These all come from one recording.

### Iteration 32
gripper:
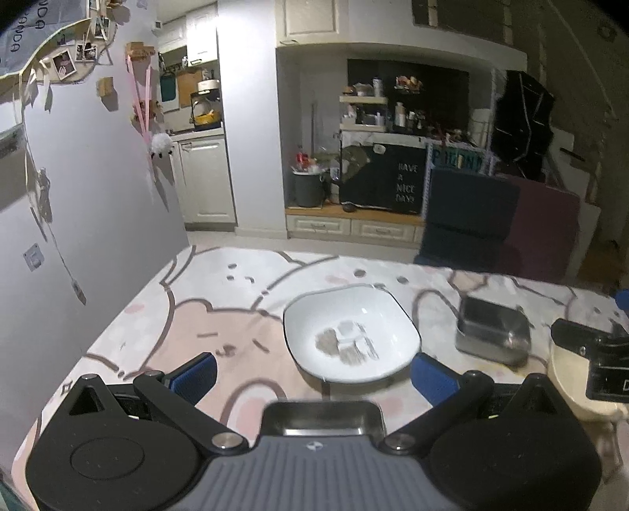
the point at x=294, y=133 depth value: 81.8 inches
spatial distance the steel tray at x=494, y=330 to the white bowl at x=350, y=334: 9.9 inches
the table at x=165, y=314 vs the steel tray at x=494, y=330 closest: The steel tray
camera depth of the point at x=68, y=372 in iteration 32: 24.0 inches

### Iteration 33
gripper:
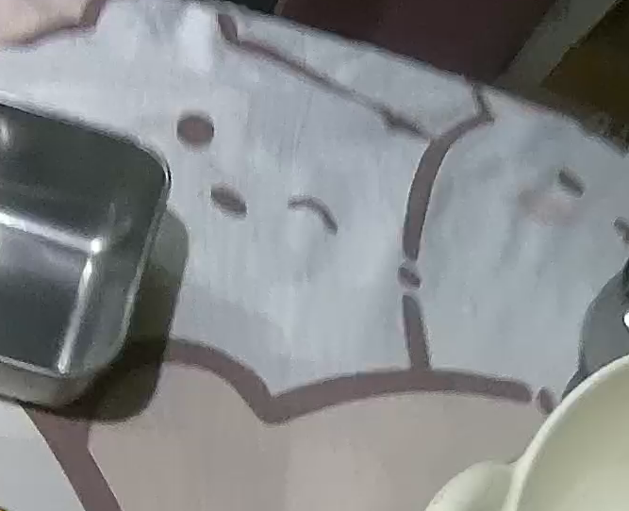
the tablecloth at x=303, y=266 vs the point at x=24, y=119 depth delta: 2.7 inches

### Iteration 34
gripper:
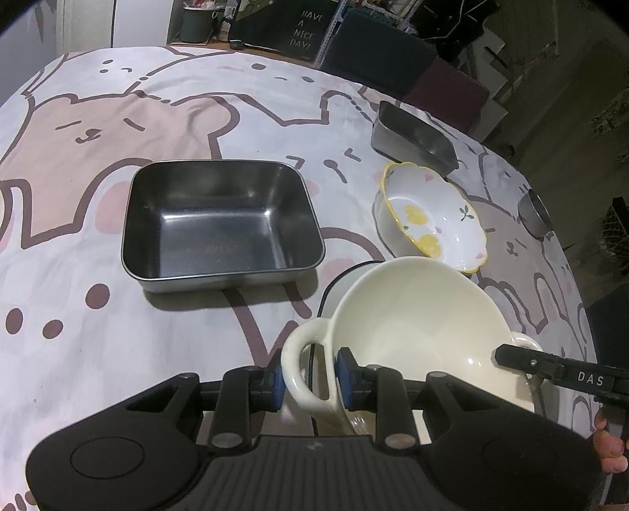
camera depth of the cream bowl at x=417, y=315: 8.6 inches
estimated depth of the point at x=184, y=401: 3.0 inches
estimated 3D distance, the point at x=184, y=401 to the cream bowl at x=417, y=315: 7.3 inches
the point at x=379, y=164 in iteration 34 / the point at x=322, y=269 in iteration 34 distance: 7.8 inches
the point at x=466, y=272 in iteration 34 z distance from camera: 10.7 inches

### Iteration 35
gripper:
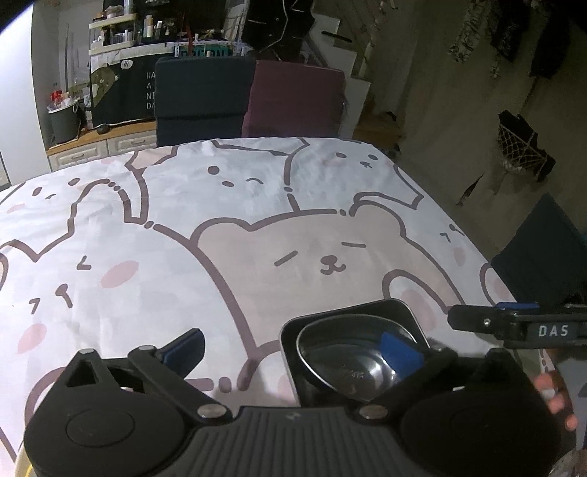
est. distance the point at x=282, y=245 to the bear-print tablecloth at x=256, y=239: 1.3 inches
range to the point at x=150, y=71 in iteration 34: 12.0 inches
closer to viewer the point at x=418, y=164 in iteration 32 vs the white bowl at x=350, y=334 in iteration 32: The white bowl at x=350, y=334 in iteration 32
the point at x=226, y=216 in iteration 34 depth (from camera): 9.4 inches
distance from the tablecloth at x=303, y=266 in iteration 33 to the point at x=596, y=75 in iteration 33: 97.7 inches
